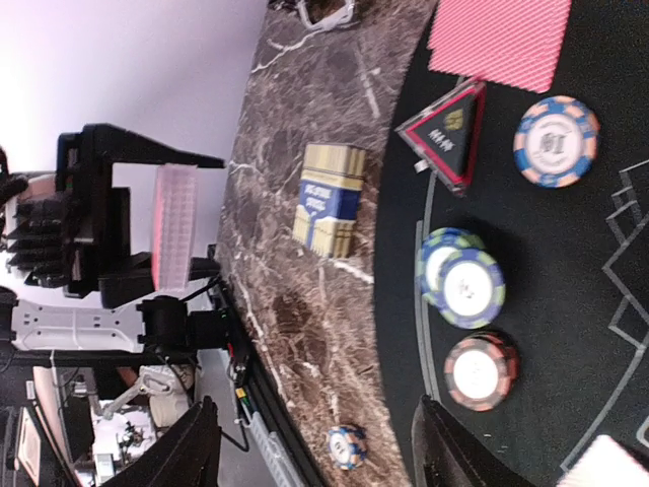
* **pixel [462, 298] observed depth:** 16.0 cm.
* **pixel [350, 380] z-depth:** 27.2 cm.
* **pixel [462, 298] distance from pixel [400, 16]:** 21.6 cm.
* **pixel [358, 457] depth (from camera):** 24.3 cm.
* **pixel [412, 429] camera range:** 20.6 cm.
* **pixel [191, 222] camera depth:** 15.9 cm.
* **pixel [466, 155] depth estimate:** 17.8 cm.
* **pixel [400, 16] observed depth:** 22.7 cm.
